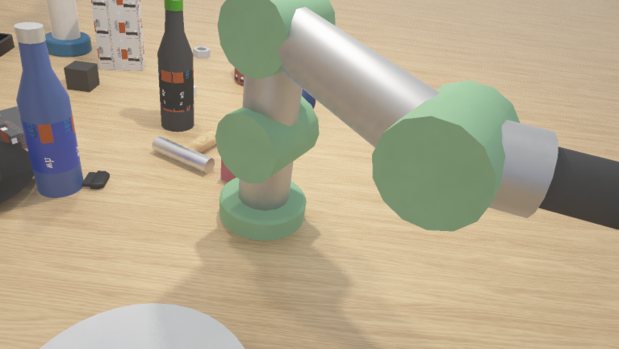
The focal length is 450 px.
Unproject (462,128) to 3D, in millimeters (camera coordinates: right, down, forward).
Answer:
(103, -31, 302)

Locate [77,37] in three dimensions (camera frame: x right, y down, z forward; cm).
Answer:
(-56.1, -33.1, 107.0)

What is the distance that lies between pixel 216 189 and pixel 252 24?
0.988 feet

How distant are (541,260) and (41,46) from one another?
0.72m

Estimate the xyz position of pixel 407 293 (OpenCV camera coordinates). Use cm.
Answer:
(12.2, 14.7, 55.7)

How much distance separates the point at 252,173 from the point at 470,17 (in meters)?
1.84

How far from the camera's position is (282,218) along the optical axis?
593 mm

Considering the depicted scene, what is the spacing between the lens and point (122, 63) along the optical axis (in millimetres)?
1020

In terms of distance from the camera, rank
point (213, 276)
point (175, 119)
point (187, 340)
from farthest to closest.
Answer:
point (175, 119) → point (213, 276) → point (187, 340)

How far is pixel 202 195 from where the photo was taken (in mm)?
672

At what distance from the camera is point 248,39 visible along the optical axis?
1.546ft

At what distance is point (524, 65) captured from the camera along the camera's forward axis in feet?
4.88

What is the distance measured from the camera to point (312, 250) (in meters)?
0.60

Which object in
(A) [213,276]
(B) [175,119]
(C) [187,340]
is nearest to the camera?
(C) [187,340]

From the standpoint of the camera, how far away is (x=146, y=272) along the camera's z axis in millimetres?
532

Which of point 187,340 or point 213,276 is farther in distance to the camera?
point 213,276

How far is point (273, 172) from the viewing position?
1.760 ft

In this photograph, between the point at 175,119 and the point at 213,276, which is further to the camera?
the point at 175,119

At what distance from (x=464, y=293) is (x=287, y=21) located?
394 millimetres

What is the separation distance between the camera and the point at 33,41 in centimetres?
52.2

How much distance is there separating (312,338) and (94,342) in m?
0.22

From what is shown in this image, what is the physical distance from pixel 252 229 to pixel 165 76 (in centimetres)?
34.6
